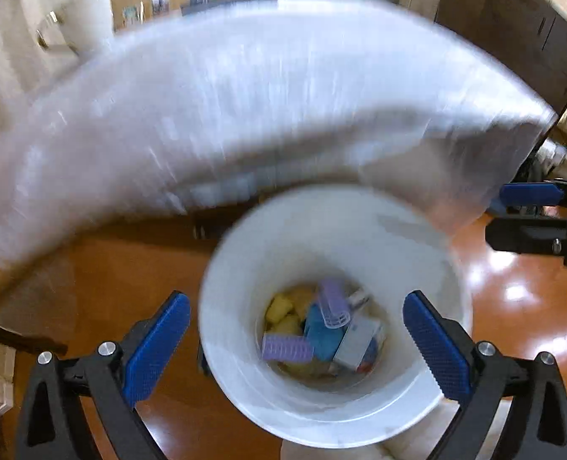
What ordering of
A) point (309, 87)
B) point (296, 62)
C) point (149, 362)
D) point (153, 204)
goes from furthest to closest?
1. point (296, 62)
2. point (309, 87)
3. point (153, 204)
4. point (149, 362)

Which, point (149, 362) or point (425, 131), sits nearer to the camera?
point (149, 362)

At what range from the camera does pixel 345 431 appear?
0.557 ft

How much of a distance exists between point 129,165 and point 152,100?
0.066 metres

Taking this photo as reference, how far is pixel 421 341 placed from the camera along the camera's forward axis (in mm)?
88

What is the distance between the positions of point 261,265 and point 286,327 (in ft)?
0.376

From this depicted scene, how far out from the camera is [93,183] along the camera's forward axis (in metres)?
0.112

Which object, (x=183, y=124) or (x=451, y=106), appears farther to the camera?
(x=451, y=106)

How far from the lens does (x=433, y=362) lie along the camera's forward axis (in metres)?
0.076

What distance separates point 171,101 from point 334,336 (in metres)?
0.370

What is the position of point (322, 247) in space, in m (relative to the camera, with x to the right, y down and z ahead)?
(0.058, 0.027, 0.384)

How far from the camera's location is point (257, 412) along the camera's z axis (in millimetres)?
174

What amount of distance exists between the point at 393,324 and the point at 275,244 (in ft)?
0.698

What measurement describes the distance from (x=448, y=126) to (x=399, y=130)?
0.054 meters

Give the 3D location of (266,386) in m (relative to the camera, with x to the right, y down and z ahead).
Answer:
(-0.020, 0.169, 0.241)

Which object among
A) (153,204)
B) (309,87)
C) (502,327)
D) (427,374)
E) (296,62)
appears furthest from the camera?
(502,327)

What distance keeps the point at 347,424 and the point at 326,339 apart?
18.7cm

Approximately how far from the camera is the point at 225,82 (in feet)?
0.514

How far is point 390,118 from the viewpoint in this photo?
14.4 centimetres

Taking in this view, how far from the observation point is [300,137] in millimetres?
131

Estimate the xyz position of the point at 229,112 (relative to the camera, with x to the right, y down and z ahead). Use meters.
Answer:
(-0.032, -0.068, 0.138)

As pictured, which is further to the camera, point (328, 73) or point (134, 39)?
point (134, 39)

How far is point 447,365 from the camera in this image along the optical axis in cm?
6.6
